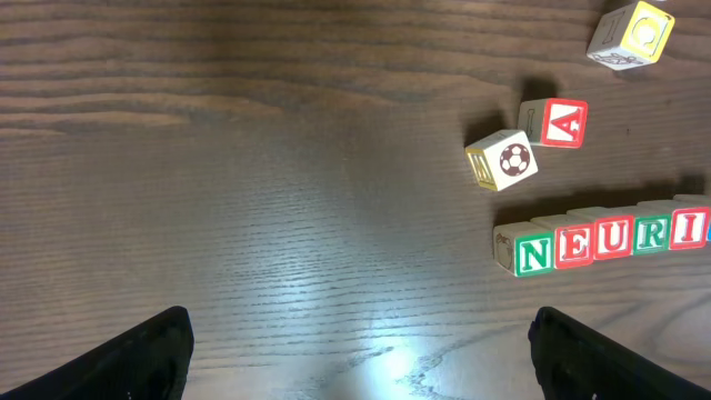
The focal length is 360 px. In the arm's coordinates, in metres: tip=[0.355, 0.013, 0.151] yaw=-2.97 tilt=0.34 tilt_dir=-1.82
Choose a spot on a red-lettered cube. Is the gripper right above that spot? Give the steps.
Red-lettered cube: at (551, 117)
Spot straight below the gripper: (323, 215)
Error right in the image ≈ 0.145 m
Error up in the image ≈ 0.068 m
Image right, in the arm's axes = (cos(yaw), sin(yaw)) = (cos(-2.97), sin(-2.97)) = (-0.985, -0.171)
Image up, in the arm's axes = (-sin(yaw), cos(yaw)) = (0.171, -0.985)
Move = error right * image right + error up * image up = 0.145 * (-0.985, -0.171) + 0.068 * (0.171, -0.985) = (-0.131, -0.092) m
New position = tip + move = (0.355, 0.013) + (-0.131, -0.092) = (0.224, -0.079) m
Distance to move = sqrt((-0.131)^2 + (-0.092)^2) = 0.160 m
Lined up (within 0.02 m)? 0.160 >= 0.02, so no
